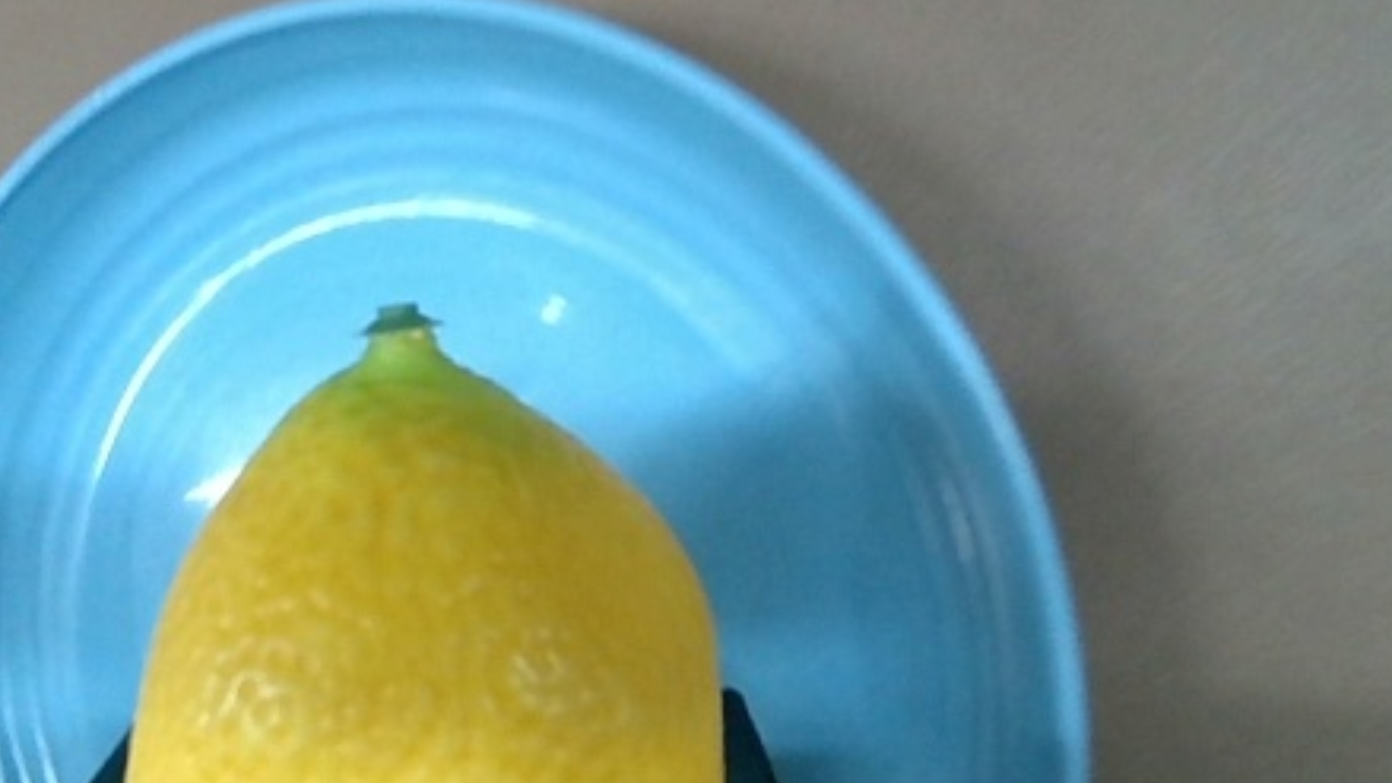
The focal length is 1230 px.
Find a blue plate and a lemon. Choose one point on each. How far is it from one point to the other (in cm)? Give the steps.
Blue plate: pixel (623, 239), depth ≈ 18.0 cm
Lemon: pixel (426, 765), depth ≈ 10.5 cm
Gap across the image ≈ 5.3 cm
Depth gap = 18.0 - 10.5 = 7.5 cm
Straight-line distance = sqrt(gap across the image^2 + depth gap^2) = sqrt(5.3^2 + 7.5^2) = 9.2 cm
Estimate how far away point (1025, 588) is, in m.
0.152
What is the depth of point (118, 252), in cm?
20.2
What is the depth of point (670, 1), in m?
0.188
